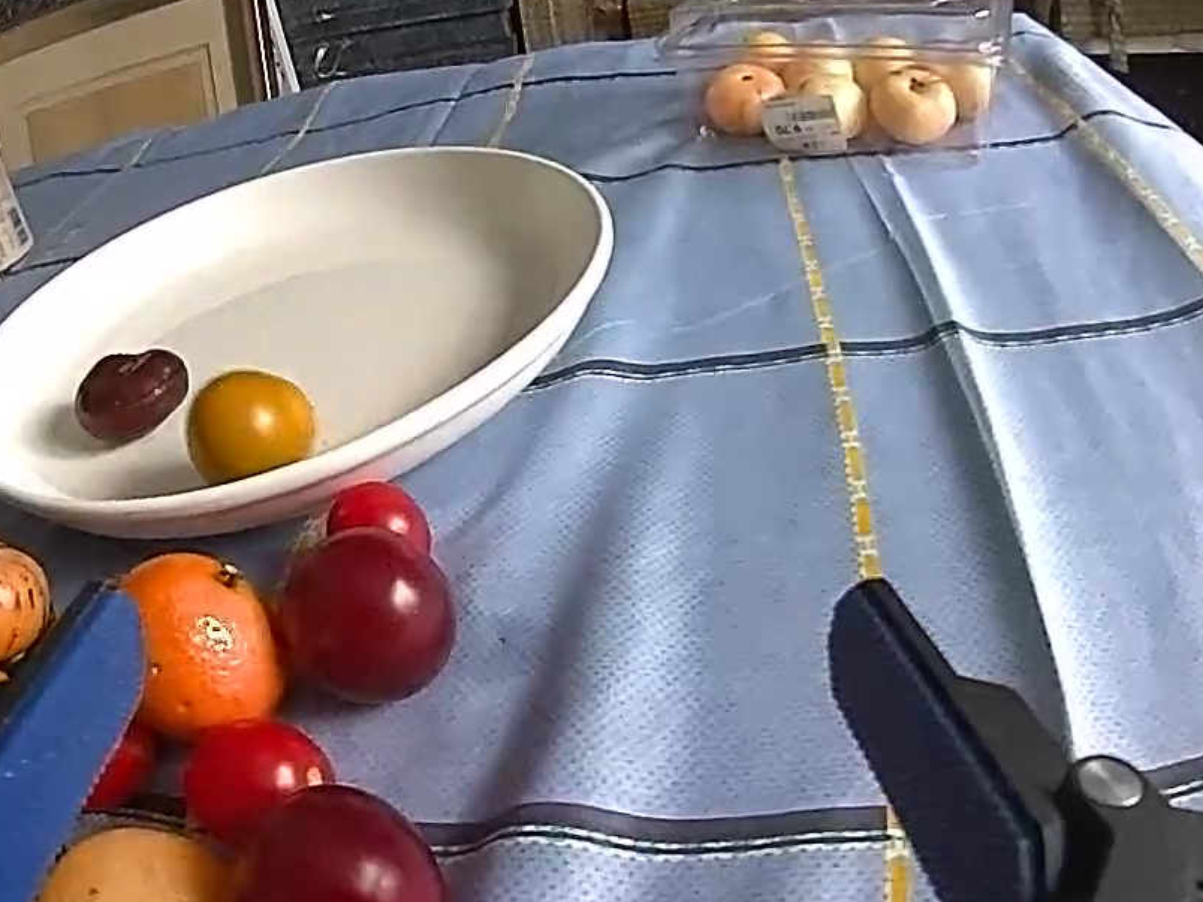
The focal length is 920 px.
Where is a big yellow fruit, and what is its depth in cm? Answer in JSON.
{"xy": [253, 422], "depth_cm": 25.5}
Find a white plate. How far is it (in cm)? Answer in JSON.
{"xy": [410, 287], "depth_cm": 37.1}
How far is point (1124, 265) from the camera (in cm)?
28.0
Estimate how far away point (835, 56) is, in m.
0.428
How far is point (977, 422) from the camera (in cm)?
23.7
